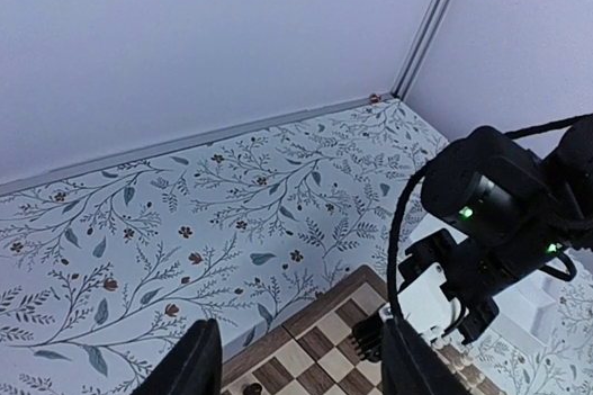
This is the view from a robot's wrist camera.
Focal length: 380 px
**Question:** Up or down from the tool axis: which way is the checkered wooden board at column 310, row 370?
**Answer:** down

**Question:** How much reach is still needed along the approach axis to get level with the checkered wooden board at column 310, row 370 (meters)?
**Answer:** 0.143 meters

